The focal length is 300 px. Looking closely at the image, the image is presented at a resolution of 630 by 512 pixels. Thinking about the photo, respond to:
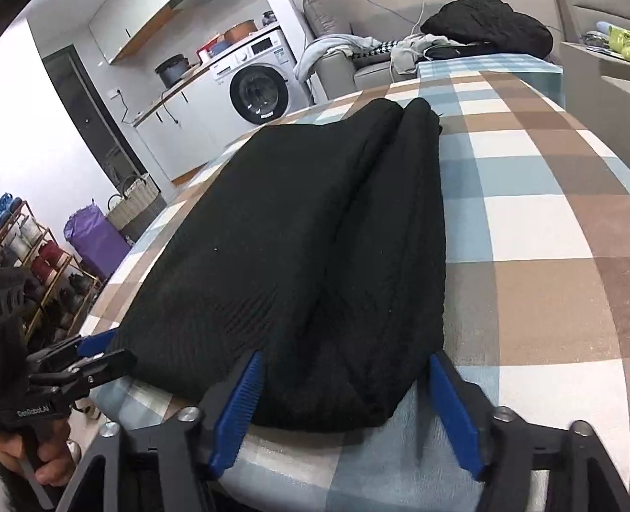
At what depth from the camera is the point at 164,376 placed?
0.161 meters

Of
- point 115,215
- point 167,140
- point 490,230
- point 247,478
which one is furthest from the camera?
point 167,140

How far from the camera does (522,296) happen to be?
112mm

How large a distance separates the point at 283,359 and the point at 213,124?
8.444ft

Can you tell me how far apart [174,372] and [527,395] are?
188 millimetres

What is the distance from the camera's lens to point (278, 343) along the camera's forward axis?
12.4 centimetres

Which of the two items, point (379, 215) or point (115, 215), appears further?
point (115, 215)

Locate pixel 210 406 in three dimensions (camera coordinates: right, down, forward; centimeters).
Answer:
(-3.4, 4.5, 7.8)

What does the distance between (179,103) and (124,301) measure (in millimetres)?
2499

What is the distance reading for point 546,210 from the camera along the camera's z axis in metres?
0.138

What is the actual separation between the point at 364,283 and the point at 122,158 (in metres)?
3.268

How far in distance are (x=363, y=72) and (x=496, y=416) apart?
6.165 ft

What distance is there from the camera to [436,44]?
121.1 centimetres

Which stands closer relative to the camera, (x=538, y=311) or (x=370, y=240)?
(x=538, y=311)

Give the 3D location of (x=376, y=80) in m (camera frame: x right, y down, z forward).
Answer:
(0.339, -1.066, 1.498)

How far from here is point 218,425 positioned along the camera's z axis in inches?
2.76

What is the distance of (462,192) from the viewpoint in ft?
0.609

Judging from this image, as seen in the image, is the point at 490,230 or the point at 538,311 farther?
the point at 490,230

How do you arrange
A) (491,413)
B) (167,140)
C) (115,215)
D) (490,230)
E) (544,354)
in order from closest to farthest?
(491,413) < (544,354) < (490,230) < (115,215) < (167,140)

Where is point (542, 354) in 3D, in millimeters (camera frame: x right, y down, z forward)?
(94, 39, 89)

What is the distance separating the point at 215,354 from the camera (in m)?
0.153

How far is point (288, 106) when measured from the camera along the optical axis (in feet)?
6.389

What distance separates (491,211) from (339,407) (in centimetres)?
14.8
